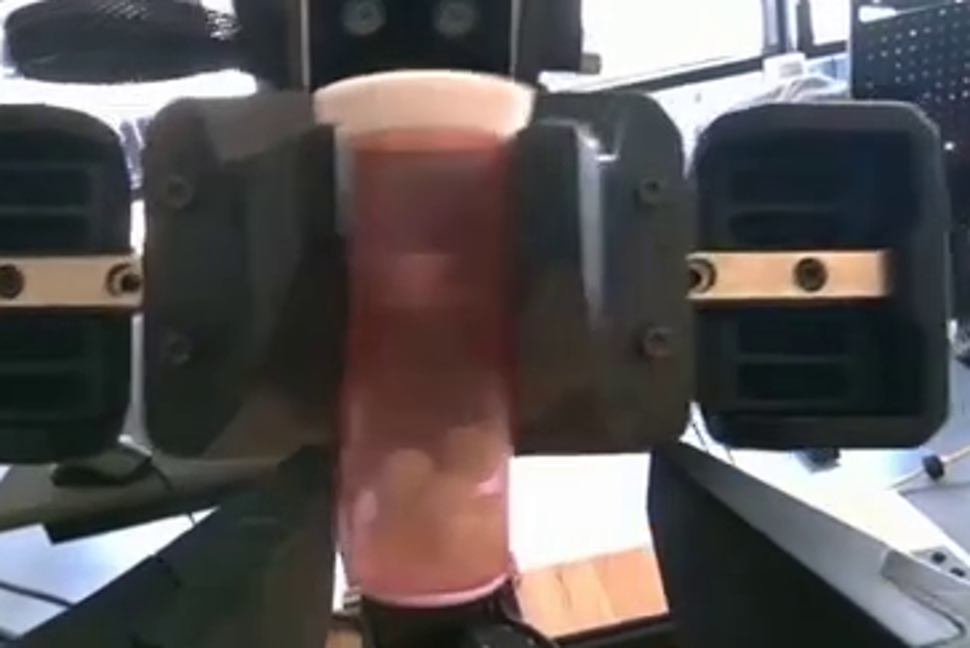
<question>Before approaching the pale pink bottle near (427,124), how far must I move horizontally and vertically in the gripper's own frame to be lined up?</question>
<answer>You'd move 0.010 meters left and 0.041 meters up.</answer>
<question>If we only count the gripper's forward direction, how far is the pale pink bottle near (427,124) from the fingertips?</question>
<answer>I'd say 0.020 meters.</answer>
